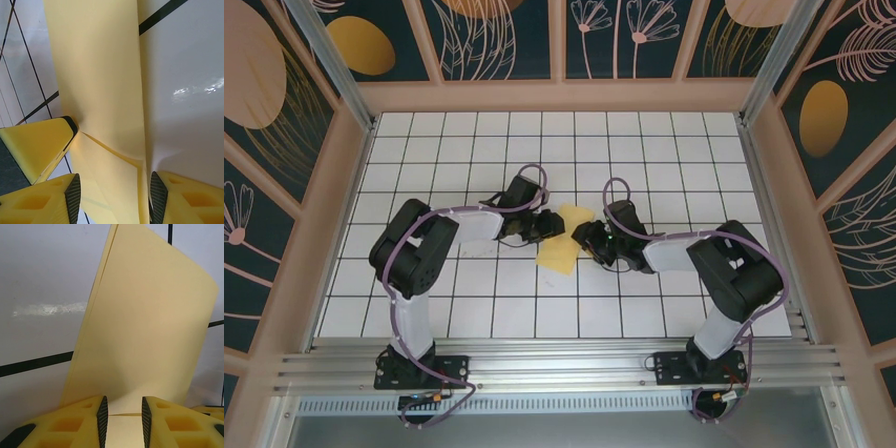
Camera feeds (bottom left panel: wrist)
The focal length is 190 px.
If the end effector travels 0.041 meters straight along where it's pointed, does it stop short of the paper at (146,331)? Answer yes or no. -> No
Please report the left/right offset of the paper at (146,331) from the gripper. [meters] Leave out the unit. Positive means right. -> +0.012
